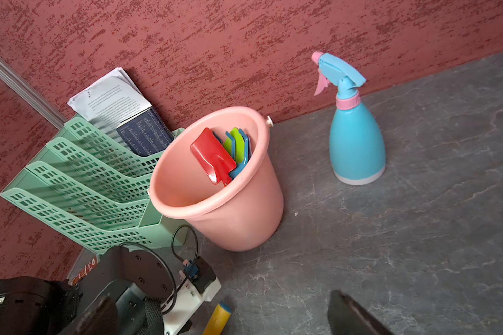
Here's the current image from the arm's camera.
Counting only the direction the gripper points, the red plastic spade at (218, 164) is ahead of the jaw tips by 34.3 centimeters.
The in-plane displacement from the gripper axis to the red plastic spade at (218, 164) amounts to 0.6 centimeters left and 8.4 centimeters down.
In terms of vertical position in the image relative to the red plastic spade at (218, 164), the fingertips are further down.
